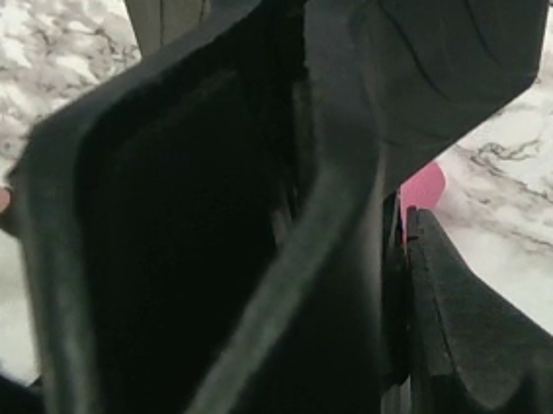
Operator: I need to know: is the point at (520,38) over 17cm from the camera?
Robot: No.
Operator: Find the distance between the point at (389,14) and the camera.
Robot: About 9.2cm.
Operator: Check whether the distance from the camera to the point at (350,151) exceeds 10cm.
Robot: No.
Operator: need distance the point at (350,151) to the point at (165,387)
Robot: About 2.5cm.
Operator: Hey, which is nearer the camera, the point at (47,75) or the point at (159,90)?
Robot: The point at (159,90).
Operator: Which is the more distant of the point at (509,155) and the point at (165,387)?
Robot: The point at (509,155).
Operator: Could you tell me how far apart the point at (47,75) and the point at (520,38) really are?
Robot: About 35.4cm.
